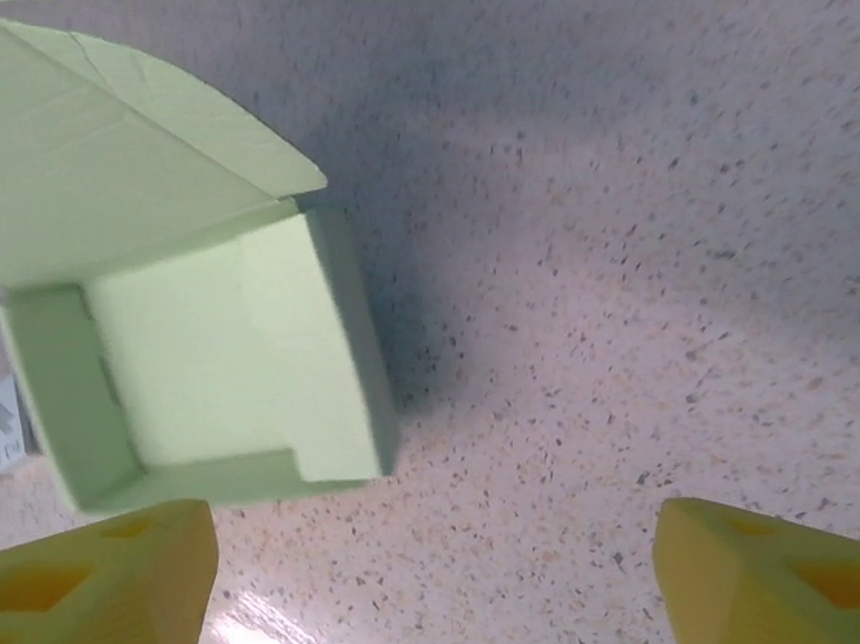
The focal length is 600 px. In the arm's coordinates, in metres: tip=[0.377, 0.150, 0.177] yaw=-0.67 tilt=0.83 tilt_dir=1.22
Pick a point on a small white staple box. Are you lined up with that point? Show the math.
Small white staple box: pixel (9, 438)
Spot straight below the gripper: (566, 510)
Offset right in the picture ≈ -0.307 m
Offset up in the picture ≈ 0.038 m
Picture right, in the arm's axes = (cos(yaw), sin(yaw)) = (cos(-0.67), sin(-0.67)) = (0.784, -0.621)
Picture up, in the arm's axes = (-sin(yaw), cos(yaw)) = (0.621, 0.784)
Move = offset right × picture right + offset up × picture up = -0.307 × (0.784, -0.621) + 0.038 × (0.621, 0.784) = (-0.217, 0.220) m
Goal = tip + move = (0.377, 0.150) + (-0.217, 0.220) = (0.160, 0.370) m
Distance to move = √((-0.217)² + 0.220²) = 0.309 m
Lined up (within 0.02 m)? 0.309 ≥ 0.02, so no
